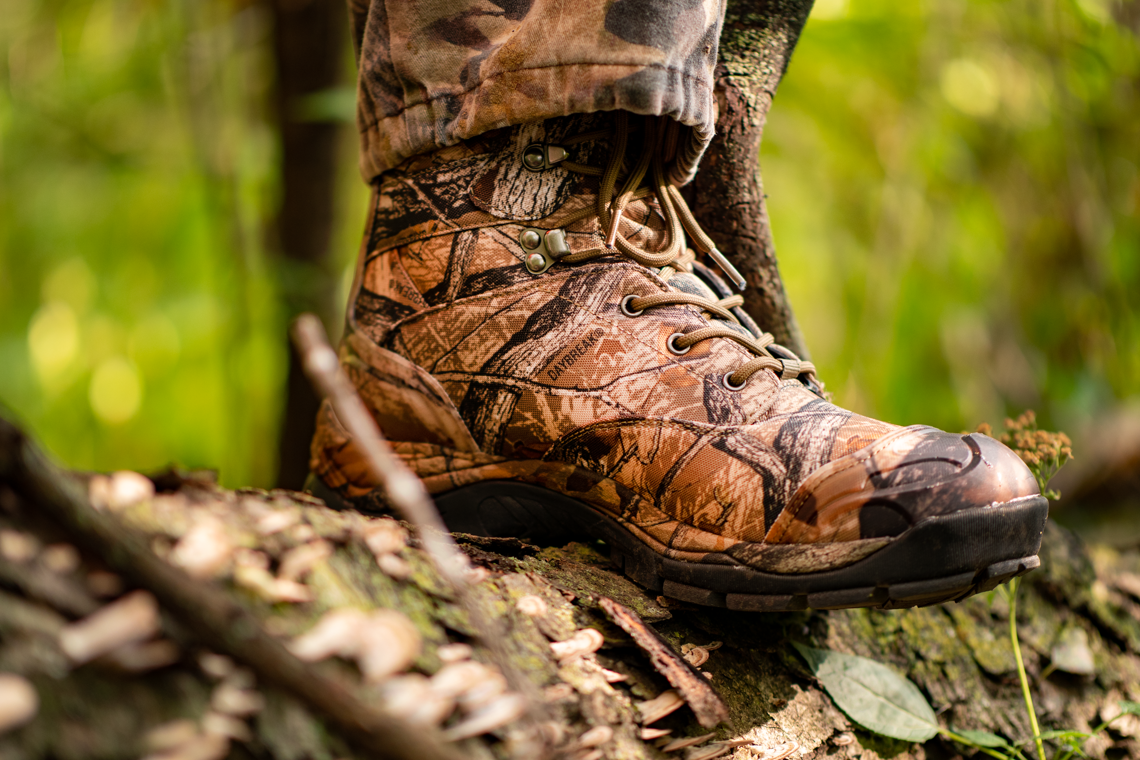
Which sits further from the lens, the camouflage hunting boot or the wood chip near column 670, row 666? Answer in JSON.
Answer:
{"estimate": "camouflage hunting boot"}
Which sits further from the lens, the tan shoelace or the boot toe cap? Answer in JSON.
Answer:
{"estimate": "tan shoelace"}
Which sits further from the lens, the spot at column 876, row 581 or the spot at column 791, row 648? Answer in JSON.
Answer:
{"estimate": "spot at column 791, row 648"}
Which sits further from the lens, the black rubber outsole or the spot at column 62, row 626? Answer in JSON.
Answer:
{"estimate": "black rubber outsole"}
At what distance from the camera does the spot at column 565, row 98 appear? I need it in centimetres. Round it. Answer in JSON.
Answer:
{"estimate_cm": 39}
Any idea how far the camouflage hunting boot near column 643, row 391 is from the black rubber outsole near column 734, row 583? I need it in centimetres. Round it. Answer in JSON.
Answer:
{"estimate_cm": 9}
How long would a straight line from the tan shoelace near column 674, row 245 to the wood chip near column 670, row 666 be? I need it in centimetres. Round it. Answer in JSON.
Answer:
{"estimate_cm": 20}
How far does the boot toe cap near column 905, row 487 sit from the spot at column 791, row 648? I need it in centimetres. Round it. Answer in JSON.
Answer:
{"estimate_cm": 11}
